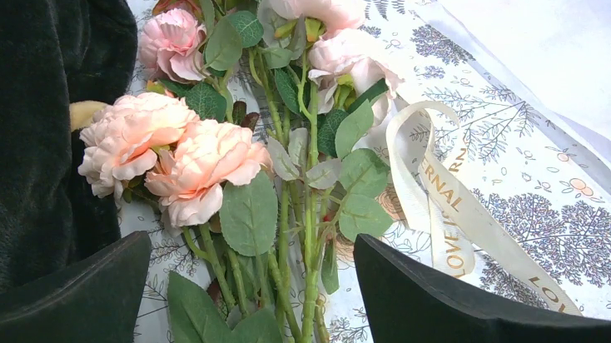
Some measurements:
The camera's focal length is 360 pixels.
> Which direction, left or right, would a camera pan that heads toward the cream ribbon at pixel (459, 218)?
right
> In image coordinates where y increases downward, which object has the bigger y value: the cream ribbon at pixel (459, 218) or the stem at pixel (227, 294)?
the stem
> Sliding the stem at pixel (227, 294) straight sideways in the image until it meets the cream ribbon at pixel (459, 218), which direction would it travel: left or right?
right
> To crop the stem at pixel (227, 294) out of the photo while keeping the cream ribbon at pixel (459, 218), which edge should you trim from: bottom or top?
bottom
